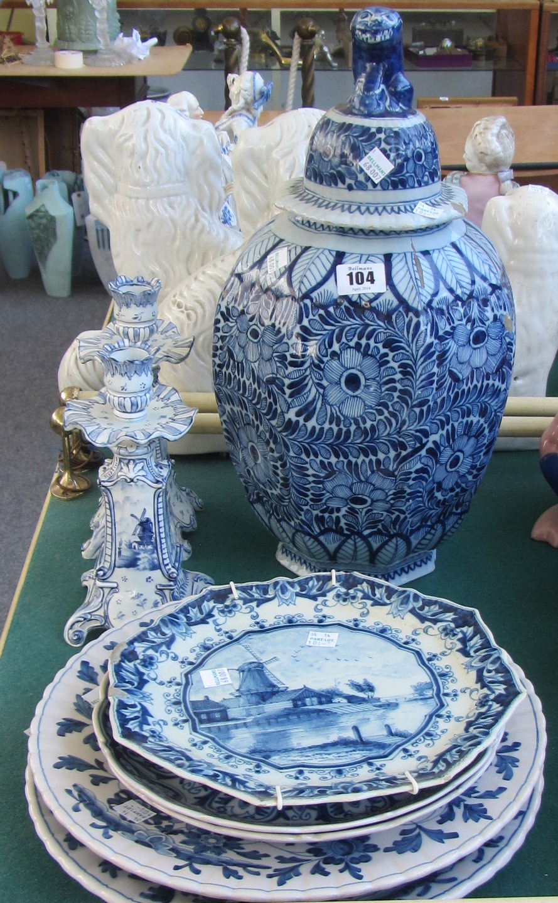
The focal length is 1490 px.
How far is the floral border plate at (312, 691) from where the picture was taken, in m? 1.3
How far would I have to move to get from the vase lid at (374, 147) to the floral border plate at (312, 691) in a straight line, in m? 0.5
Find the distance between the vase lid at (374, 147) and the camera. In m, please. 1.4
What's the depth to the blue and white delft vase at (366, 337), in m? 1.4
Where along the depth axis is pixel (370, 101), counting from the camera, in m? 1.4
